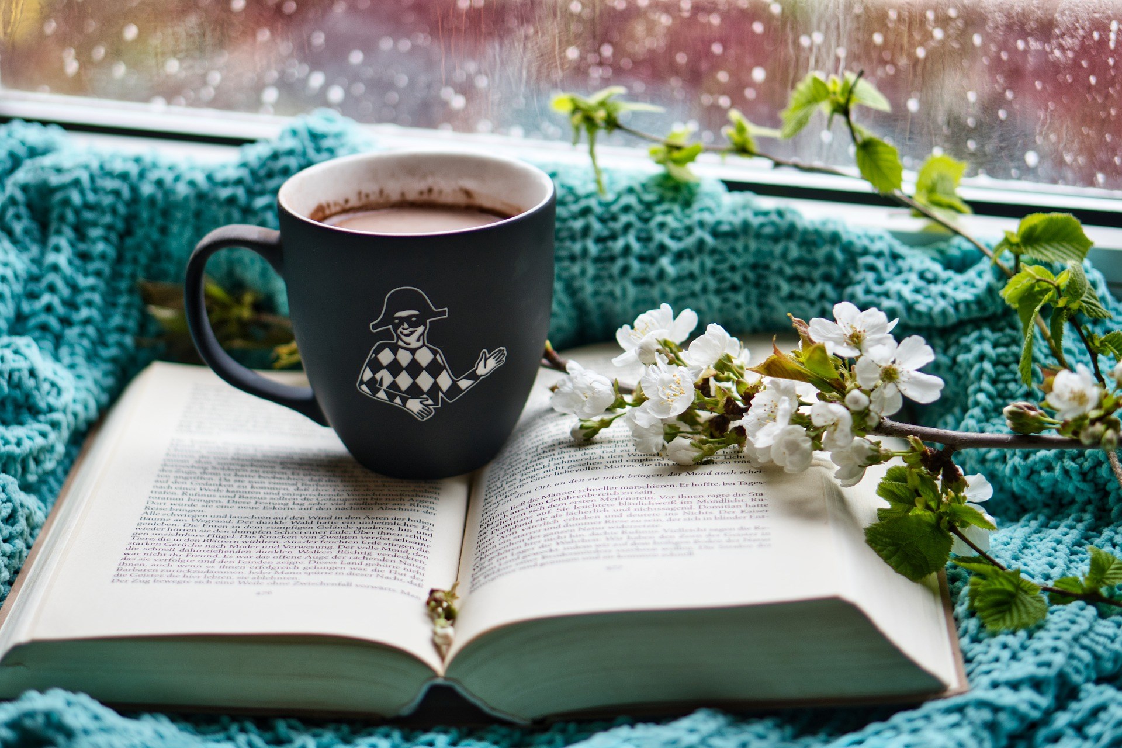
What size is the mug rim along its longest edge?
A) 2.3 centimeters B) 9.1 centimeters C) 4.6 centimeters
B) 9.1 centimeters

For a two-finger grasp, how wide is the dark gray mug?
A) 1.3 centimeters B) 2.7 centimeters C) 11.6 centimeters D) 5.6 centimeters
C) 11.6 centimeters

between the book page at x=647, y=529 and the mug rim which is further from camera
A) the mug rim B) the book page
A) the mug rim

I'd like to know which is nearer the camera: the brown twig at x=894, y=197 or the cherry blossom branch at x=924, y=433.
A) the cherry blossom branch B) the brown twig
A) the cherry blossom branch

